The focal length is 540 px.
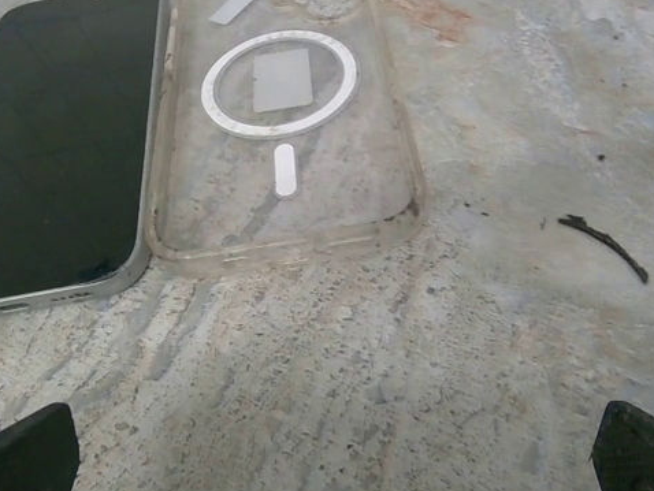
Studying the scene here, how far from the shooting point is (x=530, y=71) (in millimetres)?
174

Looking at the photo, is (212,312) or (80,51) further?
(80,51)

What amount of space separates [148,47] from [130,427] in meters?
0.132

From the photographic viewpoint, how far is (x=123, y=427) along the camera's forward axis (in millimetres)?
122

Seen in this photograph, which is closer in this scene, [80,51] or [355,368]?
[355,368]

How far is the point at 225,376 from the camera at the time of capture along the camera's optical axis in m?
0.126

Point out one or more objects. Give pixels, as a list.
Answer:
- clear case (279, 182)

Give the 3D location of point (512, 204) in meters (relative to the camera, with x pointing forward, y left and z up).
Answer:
(0.144, -0.050, 0.011)

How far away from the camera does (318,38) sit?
196mm

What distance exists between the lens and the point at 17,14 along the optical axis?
21.3 centimetres

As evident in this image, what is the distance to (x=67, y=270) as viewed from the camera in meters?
0.140

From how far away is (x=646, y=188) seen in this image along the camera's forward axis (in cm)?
14.2

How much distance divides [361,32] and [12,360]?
0.511ft

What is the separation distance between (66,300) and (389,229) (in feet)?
0.292

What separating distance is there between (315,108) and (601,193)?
90 mm

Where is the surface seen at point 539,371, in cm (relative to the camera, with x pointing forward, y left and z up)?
(11.8, -4.7, -2.8)

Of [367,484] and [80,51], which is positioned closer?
[367,484]

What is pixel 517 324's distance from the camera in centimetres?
12.5
